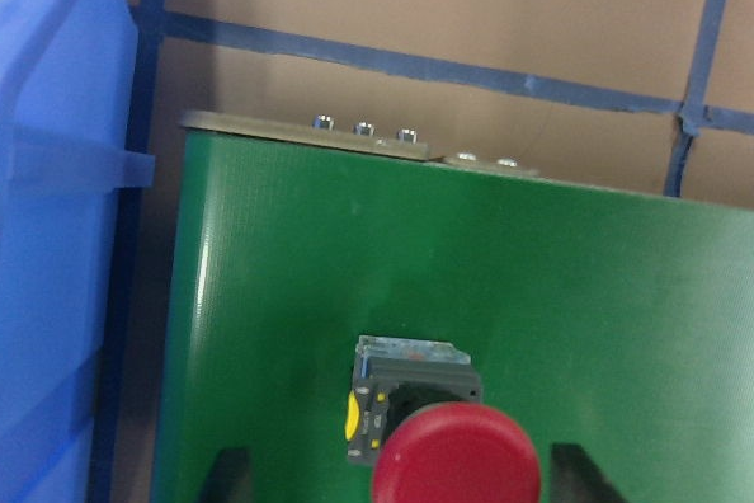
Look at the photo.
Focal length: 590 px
**Question:** Compare the blue bin at 31,466 and the yellow-capped button at 352,422: which one is closer to the gripper's fingertips? Answer in JSON.
**Answer:** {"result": "yellow-capped button"}

**Question:** Lateral alignment with the red button at 456,475: which direction should the gripper move? Answer in JSON.
**Answer:** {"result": "right"}

